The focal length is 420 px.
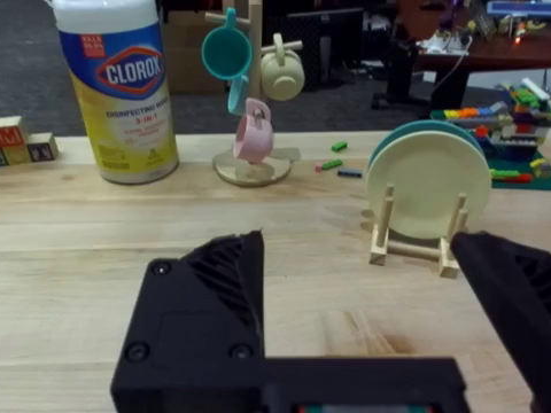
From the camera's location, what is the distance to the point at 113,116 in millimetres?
486

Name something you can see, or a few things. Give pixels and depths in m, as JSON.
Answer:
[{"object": "Clorox canister", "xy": [116, 88], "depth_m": 0.468}, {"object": "small mug tree", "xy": [255, 94], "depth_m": 0.507}]

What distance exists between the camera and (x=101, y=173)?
0.544 m

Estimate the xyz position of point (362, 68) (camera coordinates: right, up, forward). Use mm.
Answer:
(713, 1140, 3483)

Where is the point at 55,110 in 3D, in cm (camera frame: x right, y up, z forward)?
(-159.1, 69.3, 298.9)

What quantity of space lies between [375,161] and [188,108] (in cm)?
273.7

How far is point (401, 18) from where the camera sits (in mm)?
1942

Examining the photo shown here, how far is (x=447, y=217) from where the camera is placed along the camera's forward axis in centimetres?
42.5

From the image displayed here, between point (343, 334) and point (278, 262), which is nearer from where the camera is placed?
point (343, 334)

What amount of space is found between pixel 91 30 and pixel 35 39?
507.0cm

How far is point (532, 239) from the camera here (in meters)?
0.457

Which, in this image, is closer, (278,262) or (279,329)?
(279,329)

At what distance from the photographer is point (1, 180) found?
0.550 meters

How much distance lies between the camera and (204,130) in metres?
2.697

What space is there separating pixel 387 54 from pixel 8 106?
2.966 meters

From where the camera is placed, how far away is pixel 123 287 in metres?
0.397

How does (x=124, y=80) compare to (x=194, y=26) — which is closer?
(x=124, y=80)

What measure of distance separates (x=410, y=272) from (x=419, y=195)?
77 millimetres
